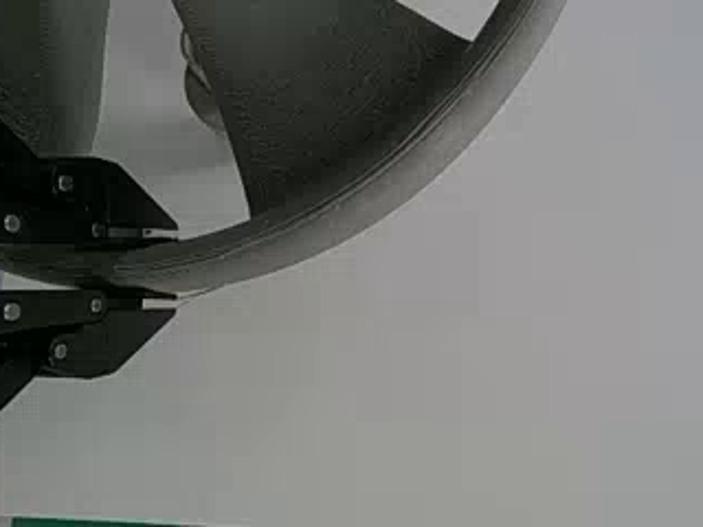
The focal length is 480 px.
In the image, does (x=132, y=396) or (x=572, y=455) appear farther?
(x=132, y=396)

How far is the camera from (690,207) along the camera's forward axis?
1.077ft

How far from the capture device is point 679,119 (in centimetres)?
33.7

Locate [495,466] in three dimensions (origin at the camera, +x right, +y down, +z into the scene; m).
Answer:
(0.098, 0.139, 0.318)

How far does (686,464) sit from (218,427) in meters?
0.322

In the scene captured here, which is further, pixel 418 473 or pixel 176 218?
pixel 176 218

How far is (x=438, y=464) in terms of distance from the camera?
0.321 meters

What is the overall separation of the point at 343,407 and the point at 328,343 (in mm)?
45

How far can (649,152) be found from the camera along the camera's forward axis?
335mm

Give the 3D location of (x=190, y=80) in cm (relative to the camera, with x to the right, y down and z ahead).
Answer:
(-9.8, -11.1, 29.0)

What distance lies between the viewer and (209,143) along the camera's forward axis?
36.1 cm

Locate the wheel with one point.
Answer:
[339,225]

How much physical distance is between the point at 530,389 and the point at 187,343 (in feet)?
0.801

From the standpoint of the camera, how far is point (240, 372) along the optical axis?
33.9 cm

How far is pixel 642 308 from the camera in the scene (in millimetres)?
322

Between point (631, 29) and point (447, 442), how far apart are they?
33.3 cm

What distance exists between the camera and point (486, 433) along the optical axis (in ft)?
1.053
